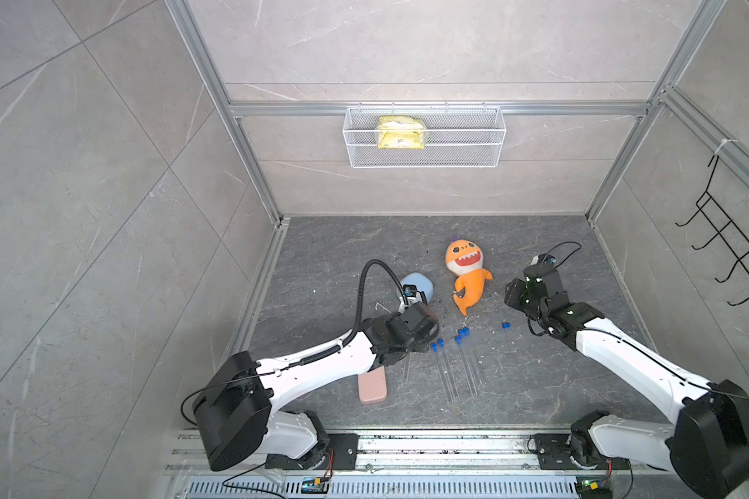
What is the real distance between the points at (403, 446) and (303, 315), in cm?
45.4
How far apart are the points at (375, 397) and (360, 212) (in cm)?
68.6
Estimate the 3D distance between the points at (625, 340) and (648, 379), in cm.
7.1
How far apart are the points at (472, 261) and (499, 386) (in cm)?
35.1
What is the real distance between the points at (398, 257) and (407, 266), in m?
0.044
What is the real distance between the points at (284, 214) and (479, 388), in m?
0.926
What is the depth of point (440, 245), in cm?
114.5
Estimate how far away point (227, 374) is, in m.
0.440
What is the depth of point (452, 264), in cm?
101.1
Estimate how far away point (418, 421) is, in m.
0.798
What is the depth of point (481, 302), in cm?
100.3
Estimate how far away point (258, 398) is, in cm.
41.7
